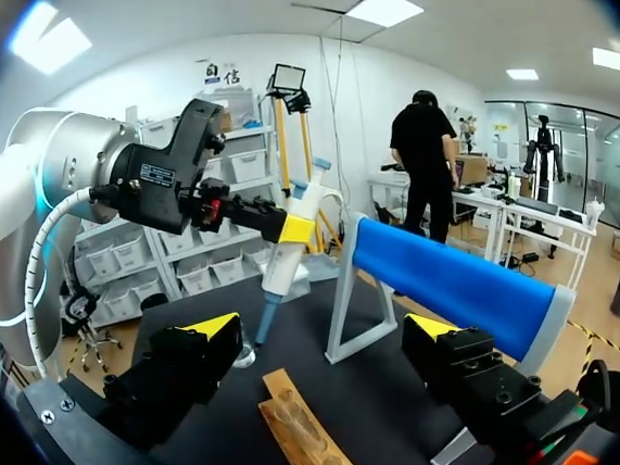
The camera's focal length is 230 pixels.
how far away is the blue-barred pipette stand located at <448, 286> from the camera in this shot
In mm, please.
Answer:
184 millimetres, roughly.
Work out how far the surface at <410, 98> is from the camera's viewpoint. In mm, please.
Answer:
Close to 2826 millimetres.
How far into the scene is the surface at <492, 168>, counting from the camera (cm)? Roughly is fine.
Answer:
It's about 269 centimetres away.
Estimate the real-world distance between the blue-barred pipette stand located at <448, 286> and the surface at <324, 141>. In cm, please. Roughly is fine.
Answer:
The distance is about 251 centimetres.
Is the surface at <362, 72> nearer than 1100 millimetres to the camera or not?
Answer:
no
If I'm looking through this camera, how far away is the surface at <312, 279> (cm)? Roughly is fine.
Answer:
Approximately 61 centimetres.
